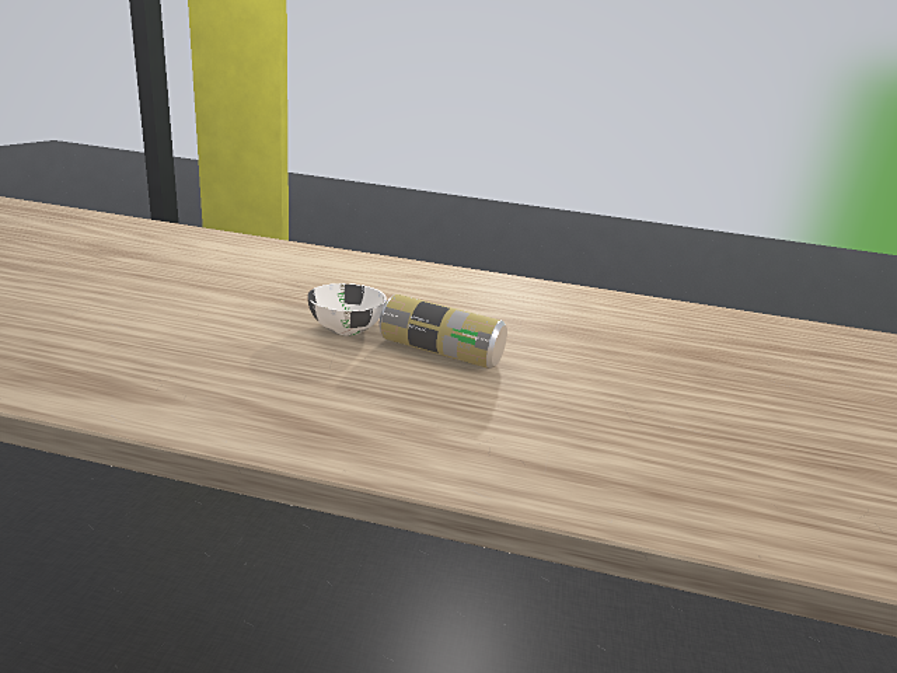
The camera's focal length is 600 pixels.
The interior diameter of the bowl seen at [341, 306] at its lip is 3 in.
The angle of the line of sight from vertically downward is 66°.
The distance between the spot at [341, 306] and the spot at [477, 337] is 8 in.
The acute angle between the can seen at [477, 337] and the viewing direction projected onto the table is 68°.
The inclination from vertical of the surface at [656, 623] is 90°.
